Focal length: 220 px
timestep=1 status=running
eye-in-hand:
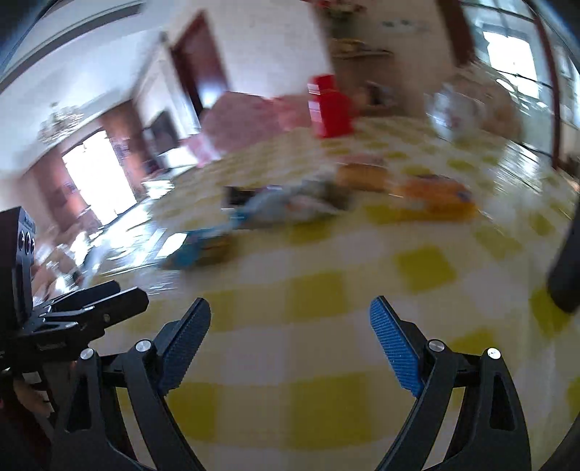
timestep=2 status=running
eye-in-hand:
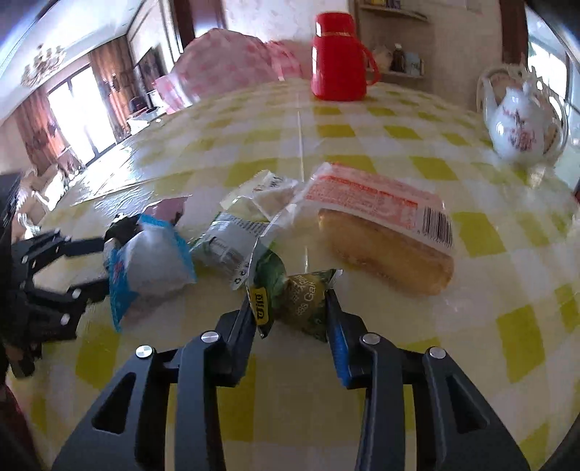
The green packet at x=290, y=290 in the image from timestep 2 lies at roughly 11.3 cm from the camera.
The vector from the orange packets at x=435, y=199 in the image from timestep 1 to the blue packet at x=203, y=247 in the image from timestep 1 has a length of 31.9 cm.
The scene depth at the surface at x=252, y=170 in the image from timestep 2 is 25.3 cm.
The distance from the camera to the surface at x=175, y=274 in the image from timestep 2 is 12.8 cm.
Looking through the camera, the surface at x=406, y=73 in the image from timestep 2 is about 78.7 cm away.
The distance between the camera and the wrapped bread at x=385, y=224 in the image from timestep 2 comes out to 11.5 cm.
